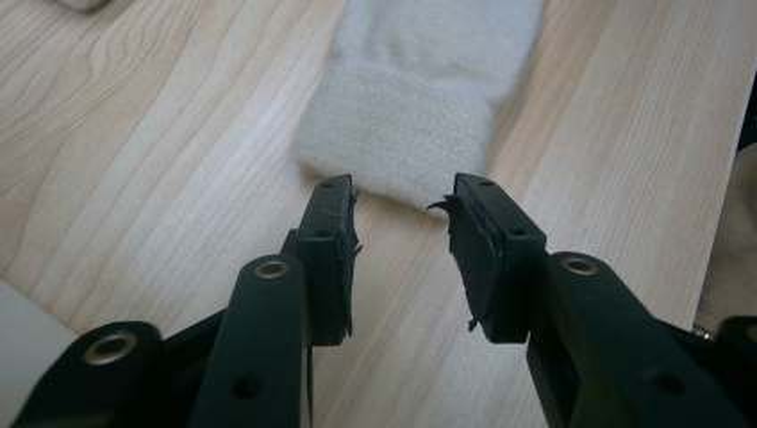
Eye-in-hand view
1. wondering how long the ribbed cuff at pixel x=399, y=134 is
73 mm.
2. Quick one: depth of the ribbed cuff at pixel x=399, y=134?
149 mm.
